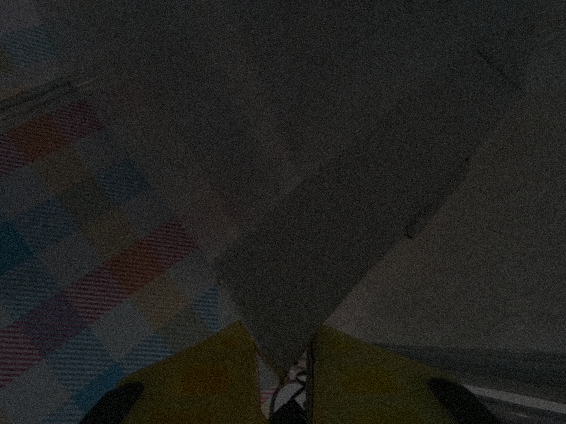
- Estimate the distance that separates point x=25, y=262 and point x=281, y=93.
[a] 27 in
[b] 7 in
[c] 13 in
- a
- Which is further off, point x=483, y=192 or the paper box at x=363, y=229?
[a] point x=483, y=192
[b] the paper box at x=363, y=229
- a
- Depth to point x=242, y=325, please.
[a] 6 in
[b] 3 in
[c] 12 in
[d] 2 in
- b
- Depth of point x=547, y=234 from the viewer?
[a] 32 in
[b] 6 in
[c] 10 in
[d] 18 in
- b
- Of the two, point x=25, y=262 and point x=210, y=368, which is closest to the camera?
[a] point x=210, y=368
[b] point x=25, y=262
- a
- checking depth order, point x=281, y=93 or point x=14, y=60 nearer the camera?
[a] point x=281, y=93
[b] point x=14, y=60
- a
